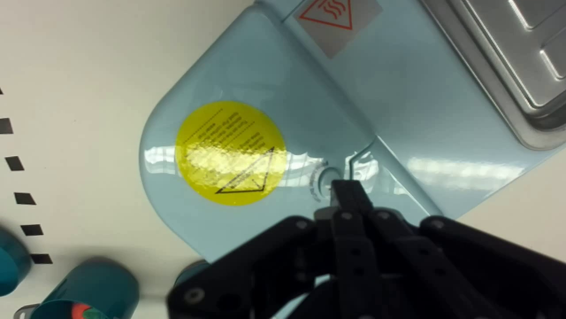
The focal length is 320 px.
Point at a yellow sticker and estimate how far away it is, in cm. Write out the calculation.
Position in the image: (230, 152)
Endpoints: (175, 153), (287, 153)
Apparent size = 287 - 175 = 112 px
Physical size ≈ 6.6 cm
Depth = focal length * physical size / apparent size = 320 * 6.6 / 112 = 18.9 cm
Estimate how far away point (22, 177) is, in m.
0.426
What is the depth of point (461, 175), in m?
0.196
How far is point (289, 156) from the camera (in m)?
0.187
